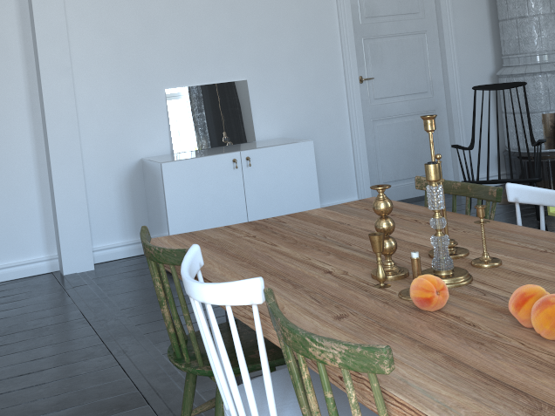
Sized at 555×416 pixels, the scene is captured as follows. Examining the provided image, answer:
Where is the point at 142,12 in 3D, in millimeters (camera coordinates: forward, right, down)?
(5727, -1034, -1493)

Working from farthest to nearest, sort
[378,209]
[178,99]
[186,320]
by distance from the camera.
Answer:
[178,99] → [186,320] → [378,209]

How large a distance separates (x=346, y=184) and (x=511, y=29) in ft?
6.58

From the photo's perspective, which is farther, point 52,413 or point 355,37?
point 355,37

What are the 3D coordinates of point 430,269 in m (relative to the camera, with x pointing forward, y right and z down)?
(2.10, 0.40, 0.16)

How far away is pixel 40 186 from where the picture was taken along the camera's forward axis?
5578 mm

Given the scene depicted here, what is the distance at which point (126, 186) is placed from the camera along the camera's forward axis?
230 inches

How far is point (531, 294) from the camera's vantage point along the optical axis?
1666mm

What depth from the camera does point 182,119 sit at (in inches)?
234

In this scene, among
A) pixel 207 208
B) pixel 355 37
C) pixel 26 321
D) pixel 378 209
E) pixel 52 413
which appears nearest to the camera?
pixel 378 209

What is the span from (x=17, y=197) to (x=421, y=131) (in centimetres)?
355

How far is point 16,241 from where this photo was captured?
5.56 metres

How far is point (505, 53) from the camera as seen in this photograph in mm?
6887

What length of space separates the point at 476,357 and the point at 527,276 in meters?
0.55

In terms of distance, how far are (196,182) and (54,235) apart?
3.78 feet

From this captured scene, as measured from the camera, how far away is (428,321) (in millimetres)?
1780

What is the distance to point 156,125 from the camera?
5.89m

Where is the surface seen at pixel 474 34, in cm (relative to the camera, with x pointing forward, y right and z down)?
(705, 181, -159)

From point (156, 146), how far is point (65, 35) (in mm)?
1130

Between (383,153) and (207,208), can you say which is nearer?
(207,208)

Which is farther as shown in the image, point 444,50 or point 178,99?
point 444,50

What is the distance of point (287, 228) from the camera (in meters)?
2.89

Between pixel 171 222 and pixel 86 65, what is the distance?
135 centimetres
